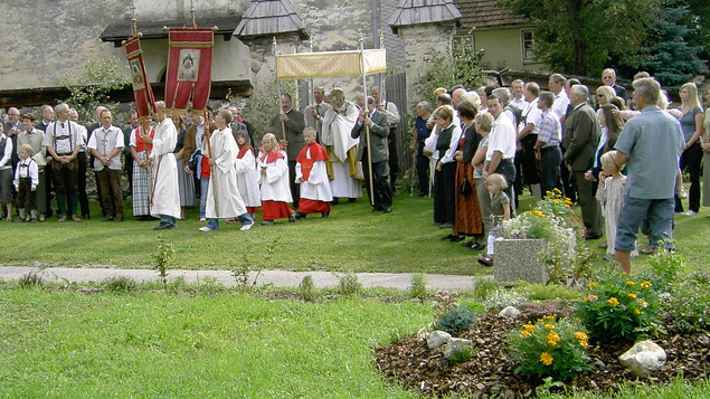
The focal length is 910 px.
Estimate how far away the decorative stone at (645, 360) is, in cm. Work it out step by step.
Edge pixels: (629, 370), (660, 346)
Actual size ≈ 22.0 cm
Size in the image = √((660 - 629)² + (370 - 346)²) = 39 px
Depth = focal length · actual size / size in the image = 910 · 22.0 / 39 = 513.3 cm
